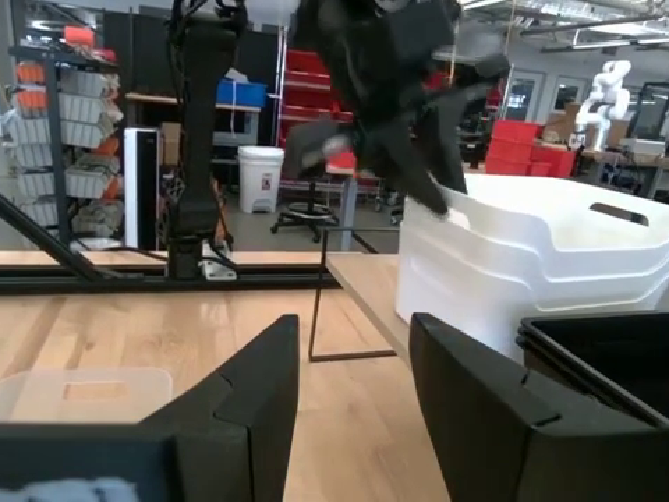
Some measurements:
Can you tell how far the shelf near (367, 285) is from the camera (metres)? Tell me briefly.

Depth: 0.466 metres.

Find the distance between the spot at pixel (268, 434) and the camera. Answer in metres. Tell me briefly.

Close to 0.068 metres.

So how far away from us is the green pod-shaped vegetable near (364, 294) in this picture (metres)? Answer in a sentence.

This photo doesn't show any green pod-shaped vegetable.

